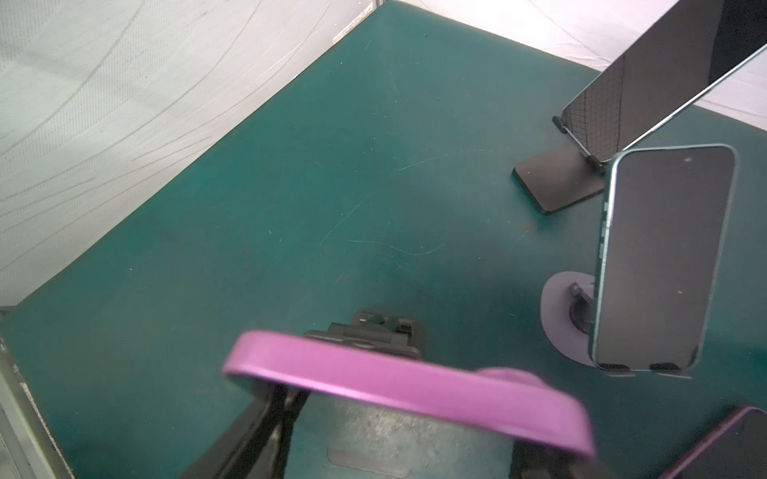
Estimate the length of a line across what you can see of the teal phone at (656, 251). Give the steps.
Physical size ≈ 14.7 cm
Endpoints: (634, 370), (677, 147)
Size in pixels = √((677 - 634)² + (370 - 147)²) = 227 px
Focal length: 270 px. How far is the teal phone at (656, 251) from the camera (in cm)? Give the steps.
Depth = focal length · physical size / size in pixels = 270 · 14.7 / 227 = 17.5 cm
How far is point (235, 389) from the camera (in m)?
0.25
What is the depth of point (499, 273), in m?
0.28
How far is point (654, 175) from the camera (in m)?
0.17
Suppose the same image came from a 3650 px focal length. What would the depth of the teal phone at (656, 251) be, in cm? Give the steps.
Depth = focal length · physical size / size in pixels = 3650 · 14.7 / 227 = 236.4 cm
